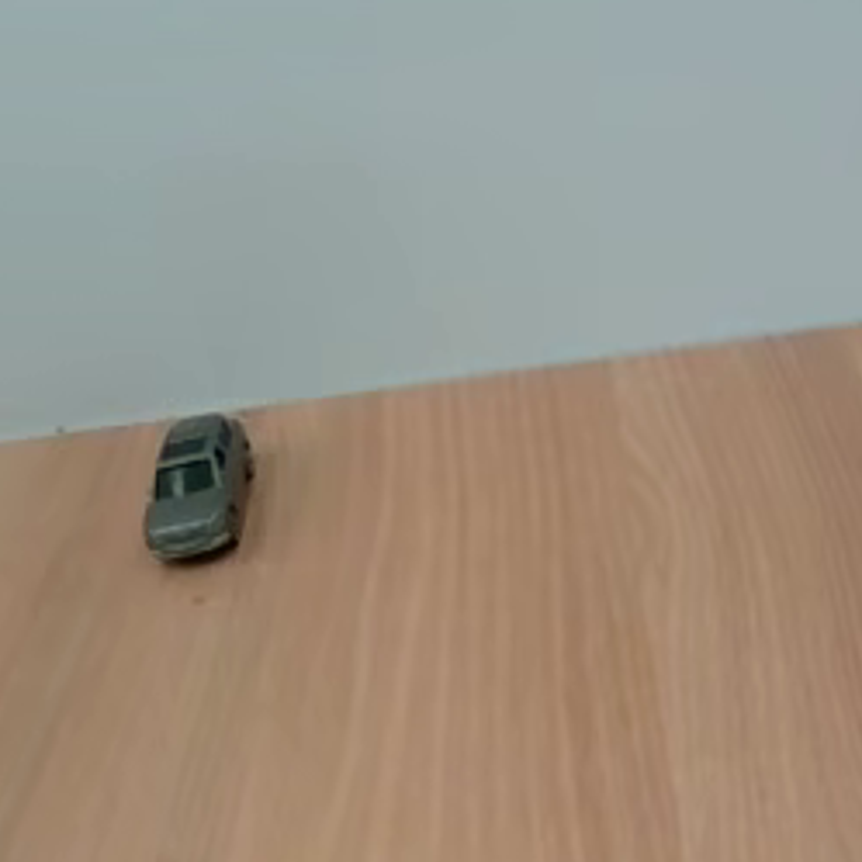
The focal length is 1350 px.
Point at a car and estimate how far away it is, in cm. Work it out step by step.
Pixel: (202, 476)
Edges: (156, 480), (248, 498)
Span in pixels = sqrt((248 - 156)**2 + (498 - 480)**2) = 94 px
Physical span ~ 2.8 cm
Depth = focal length * physical span / span in pixels = 1350 * 2.8 / 94 = 40.2 cm
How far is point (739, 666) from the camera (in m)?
0.338
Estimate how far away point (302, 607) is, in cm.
38.1
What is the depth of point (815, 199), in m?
0.461
